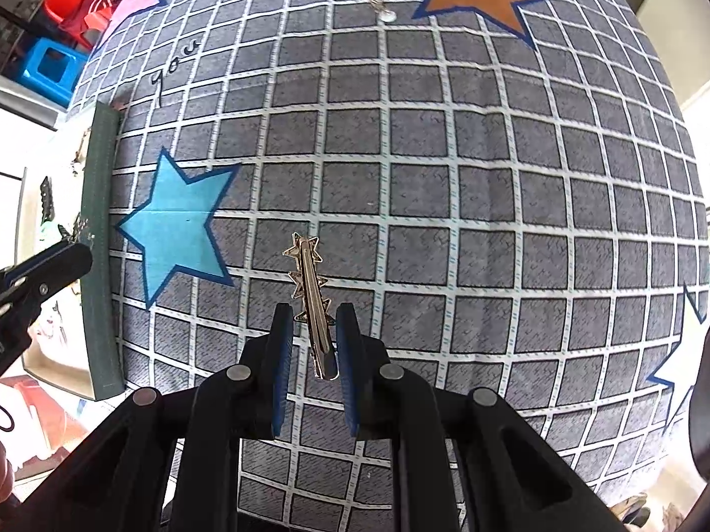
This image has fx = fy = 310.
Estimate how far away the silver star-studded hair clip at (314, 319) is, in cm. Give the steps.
Actual span ≈ 6.4 cm
Edge pixels: (299, 234), (326, 380)
Apparent span = √((326 − 299)² + (380 − 234)²) = 148 px
Distance from the camera = focal length × actual span / apparent span = 310 × 6.4 / 148 = 13.4 cm
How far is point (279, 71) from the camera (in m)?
0.219
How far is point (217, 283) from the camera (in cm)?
20.8
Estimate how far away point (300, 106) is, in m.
0.208
